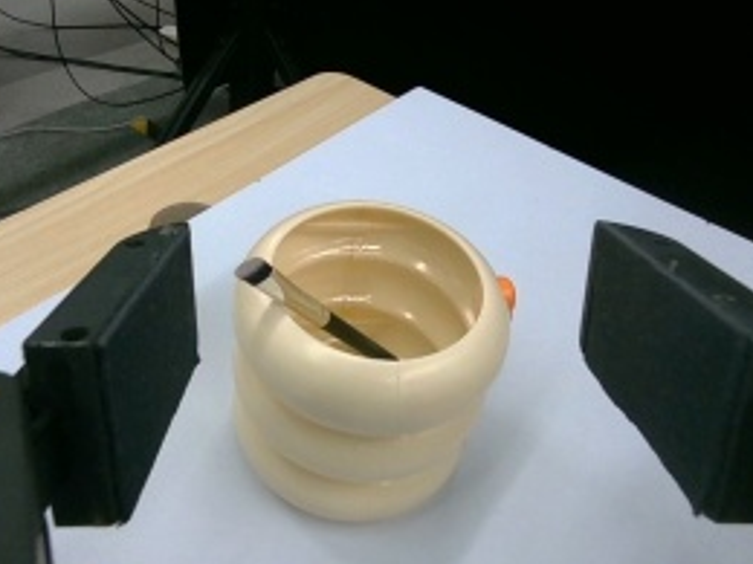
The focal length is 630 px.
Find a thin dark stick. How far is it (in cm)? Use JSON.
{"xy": [308, 308], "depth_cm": 21.4}
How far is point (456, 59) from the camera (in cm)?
107.3
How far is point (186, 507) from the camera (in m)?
0.25
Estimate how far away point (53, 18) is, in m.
1.94
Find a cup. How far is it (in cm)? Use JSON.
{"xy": [375, 362], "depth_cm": 19.7}
